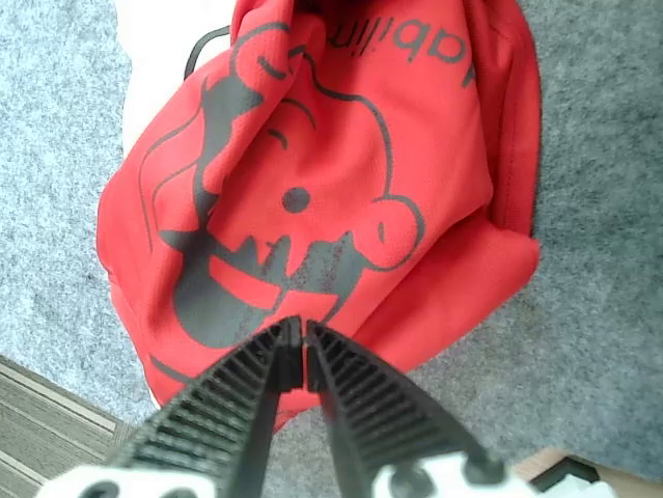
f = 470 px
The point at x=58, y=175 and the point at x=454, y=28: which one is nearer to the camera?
That's the point at x=454, y=28.
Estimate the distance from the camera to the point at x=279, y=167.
16.4 cm, roughly.
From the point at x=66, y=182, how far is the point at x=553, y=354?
Close to 29.0 cm.
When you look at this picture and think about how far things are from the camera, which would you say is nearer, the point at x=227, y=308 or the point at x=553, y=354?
The point at x=227, y=308 is closest.
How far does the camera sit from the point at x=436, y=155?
I'd say 16.6 cm.
